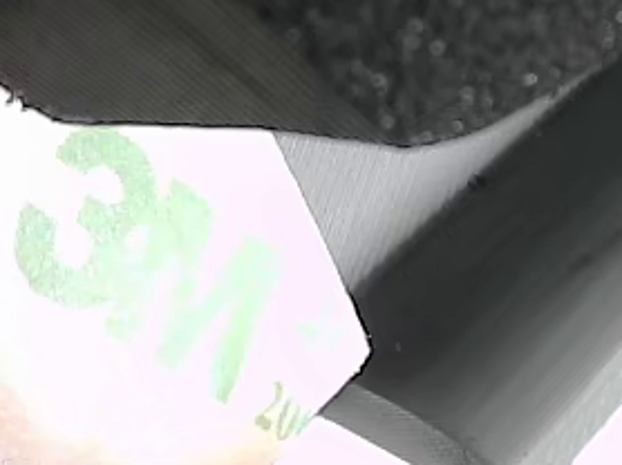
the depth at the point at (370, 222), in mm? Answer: The point at (370, 222) sits 130 millimeters from the camera.
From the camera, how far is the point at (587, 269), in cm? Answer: The estimated depth of the point at (587, 269) from the camera is 12.9 centimeters.
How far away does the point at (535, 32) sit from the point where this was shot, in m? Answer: The distance between the lens and the point at (535, 32) is 0.069 meters.
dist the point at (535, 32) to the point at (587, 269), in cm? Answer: Going straight from the point at (535, 32) to the point at (587, 269) covers 6.2 centimeters.
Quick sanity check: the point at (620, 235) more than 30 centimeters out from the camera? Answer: no
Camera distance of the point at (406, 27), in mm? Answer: The z-distance from the camera to the point at (406, 27) is 66 millimeters.
